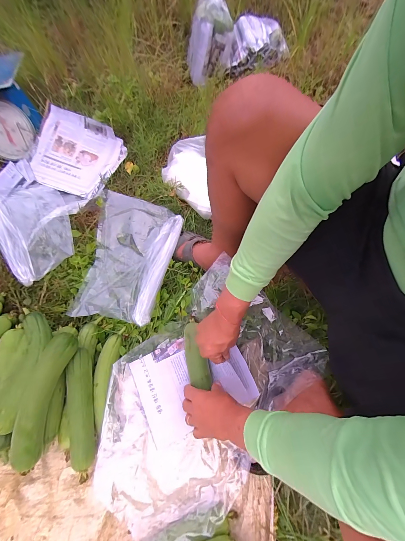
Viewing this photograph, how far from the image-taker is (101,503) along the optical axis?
18.09 inches

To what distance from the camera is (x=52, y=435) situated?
497mm

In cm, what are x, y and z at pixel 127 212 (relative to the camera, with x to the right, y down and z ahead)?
(-22.6, -17.4, 69.6)

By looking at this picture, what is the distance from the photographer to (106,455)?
0.493m

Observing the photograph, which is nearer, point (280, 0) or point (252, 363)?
point (252, 363)

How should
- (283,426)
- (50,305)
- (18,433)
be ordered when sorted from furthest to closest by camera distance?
(50,305) → (18,433) → (283,426)

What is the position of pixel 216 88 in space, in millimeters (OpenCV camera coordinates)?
(62, -818, 1032)

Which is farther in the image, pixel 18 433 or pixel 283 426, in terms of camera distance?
pixel 18 433

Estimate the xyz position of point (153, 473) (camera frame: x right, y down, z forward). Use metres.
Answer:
(-0.105, 0.438, 0.497)

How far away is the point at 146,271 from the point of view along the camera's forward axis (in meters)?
0.638

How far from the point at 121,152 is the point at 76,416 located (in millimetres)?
867

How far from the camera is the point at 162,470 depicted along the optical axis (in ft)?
1.609

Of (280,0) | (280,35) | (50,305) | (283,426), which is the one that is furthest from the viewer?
(280,0)

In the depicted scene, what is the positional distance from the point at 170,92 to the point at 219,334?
1.011 meters

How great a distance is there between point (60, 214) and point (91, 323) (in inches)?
14.68

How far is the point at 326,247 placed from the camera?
381 millimetres

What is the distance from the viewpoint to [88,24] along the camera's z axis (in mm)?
1123

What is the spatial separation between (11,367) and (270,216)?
622mm

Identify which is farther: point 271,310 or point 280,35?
point 280,35

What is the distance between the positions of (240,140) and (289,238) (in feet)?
0.502

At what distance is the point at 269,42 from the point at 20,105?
110.9 cm

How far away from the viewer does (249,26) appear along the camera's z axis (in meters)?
1.184

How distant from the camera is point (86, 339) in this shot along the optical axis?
1.915 ft
